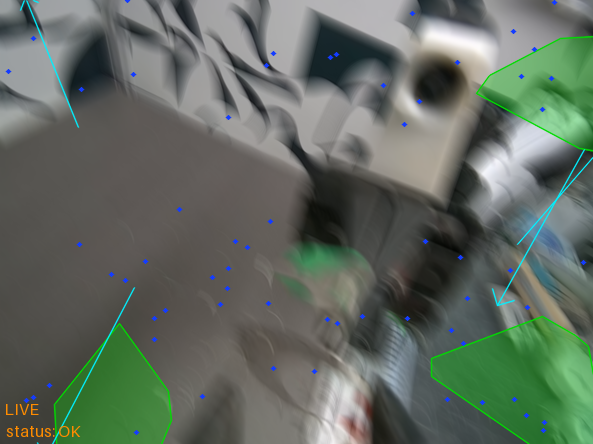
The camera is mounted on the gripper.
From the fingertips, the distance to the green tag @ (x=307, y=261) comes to 5.4 centimeters.
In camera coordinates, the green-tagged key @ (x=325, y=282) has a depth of 11.9 centimeters.
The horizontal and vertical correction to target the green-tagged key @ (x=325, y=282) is 1.1 centimeters to the right and 1.7 centimeters up.
